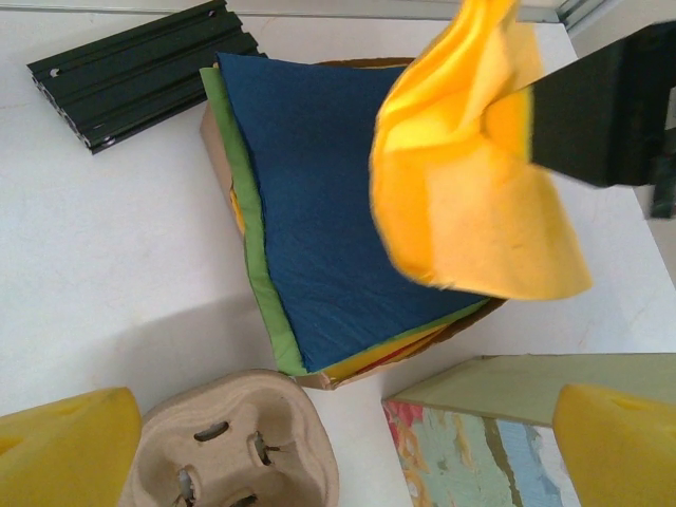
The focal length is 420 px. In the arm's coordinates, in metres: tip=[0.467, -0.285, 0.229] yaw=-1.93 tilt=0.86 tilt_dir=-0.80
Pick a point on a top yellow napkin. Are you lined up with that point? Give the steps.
Top yellow napkin: at (470, 217)
Going straight down, the gripper lands at: (226, 395)
Offset right in the image: about 0.087 m
Offset up in the image: about 0.078 m
Image right, in the arm's axes = (cos(yaw), sin(yaw)) = (cos(-1.93), sin(-1.93)) = (-0.352, -0.936)
Image up, in the arm's axes = (-sin(yaw), cos(yaw)) = (0.936, -0.352)
Move = offset right * image right + offset up * image up = 0.087 * (-0.352, -0.936) + 0.078 * (0.936, -0.352) = (0.042, -0.109) m
New position = tip + move = (0.467, -0.285) + (0.042, -0.109) = (0.509, -0.394) m
Distance to move = sqrt(0.042^2 + (-0.109)^2) = 0.117 m
Lined up (within 0.02 m)? 0.117 >= 0.02, so no
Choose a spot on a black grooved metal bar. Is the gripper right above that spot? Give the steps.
Black grooved metal bar: at (113, 87)
Going straight down, the gripper lands at: (226, 395)
Offset right in the image: about -0.082 m
Offset up in the image: about 0.195 m
Image right, in the arm's axes = (cos(yaw), sin(yaw)) = (cos(-1.93), sin(-1.93)) = (-0.352, -0.936)
Image up, in the arm's axes = (-sin(yaw), cos(yaw)) = (0.936, -0.352)
Move = offset right * image right + offset up * image up = -0.082 * (-0.352, -0.936) + 0.195 * (0.936, -0.352) = (0.211, 0.008) m
New position = tip + move = (0.467, -0.285) + (0.211, 0.008) = (0.678, -0.277) m
Distance to move = sqrt(0.211^2 + 0.008^2) = 0.211 m
Lined up (within 0.02 m)? 0.211 >= 0.02, so no
